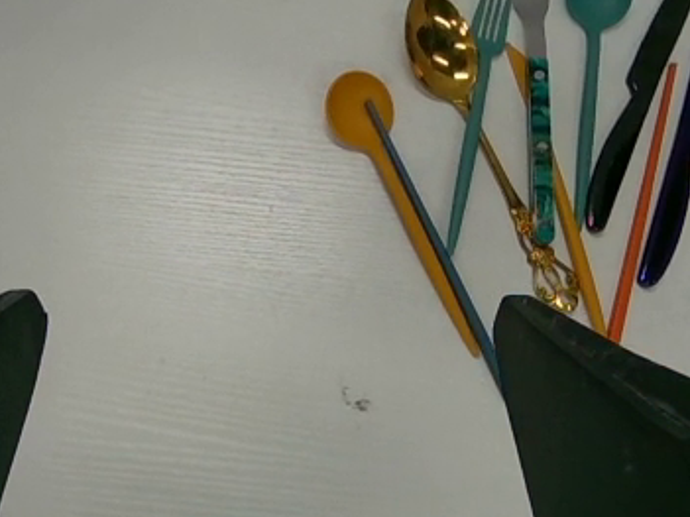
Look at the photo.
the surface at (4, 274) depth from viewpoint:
41.8cm.
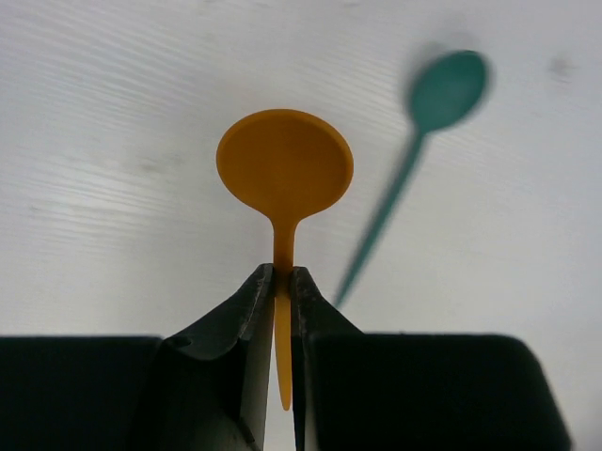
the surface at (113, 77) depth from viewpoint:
17.1cm.
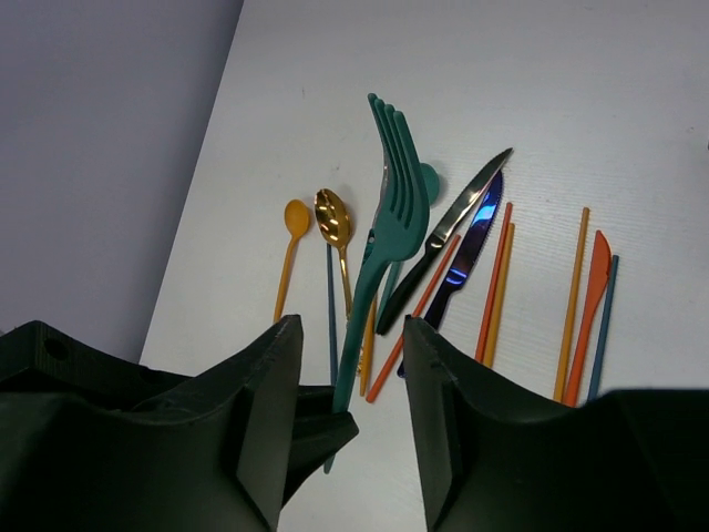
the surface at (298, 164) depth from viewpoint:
55.5cm.
